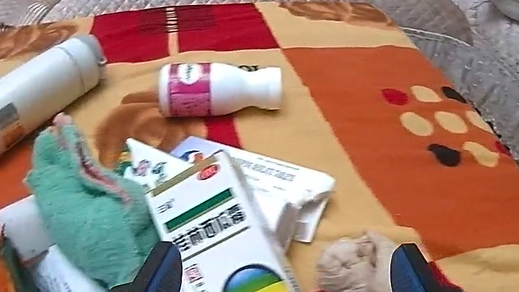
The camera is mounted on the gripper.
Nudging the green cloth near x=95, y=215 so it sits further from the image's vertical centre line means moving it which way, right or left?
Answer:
left
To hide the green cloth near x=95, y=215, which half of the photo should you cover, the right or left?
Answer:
left
